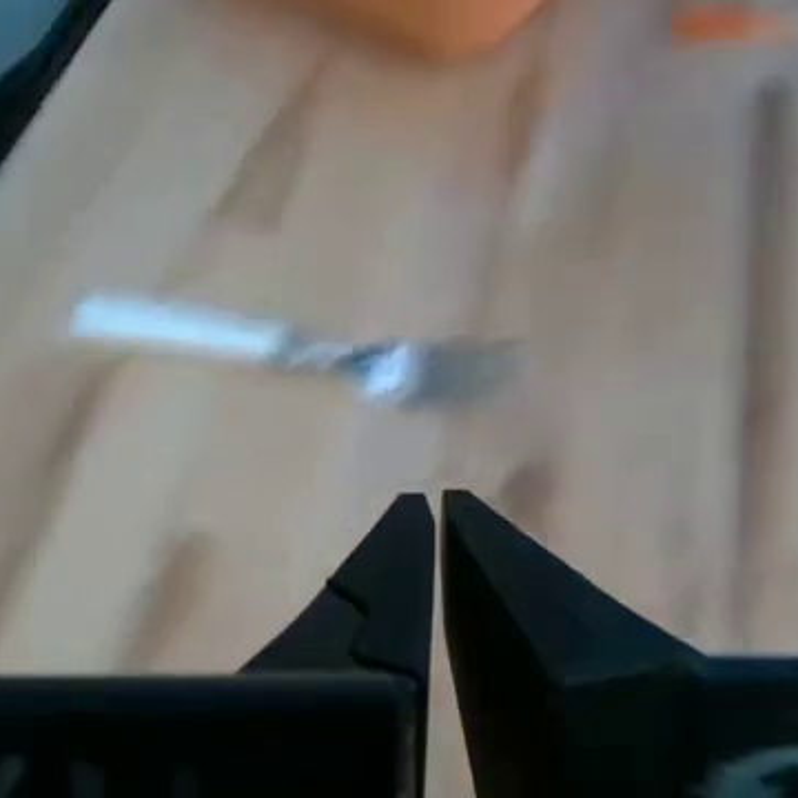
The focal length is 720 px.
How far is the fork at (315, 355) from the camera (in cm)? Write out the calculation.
True span ≈ 16.7 cm
Endpoints: (69, 323), (502, 381)
Span in pixels = √((502 - 69)² + (381 - 323)²) = 437 px
Distance = focal length · true span / span in pixels = 720 · 16.7 / 437 = 27.5 cm
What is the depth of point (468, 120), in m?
0.317
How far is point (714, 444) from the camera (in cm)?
24.5
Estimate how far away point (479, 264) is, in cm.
28.3
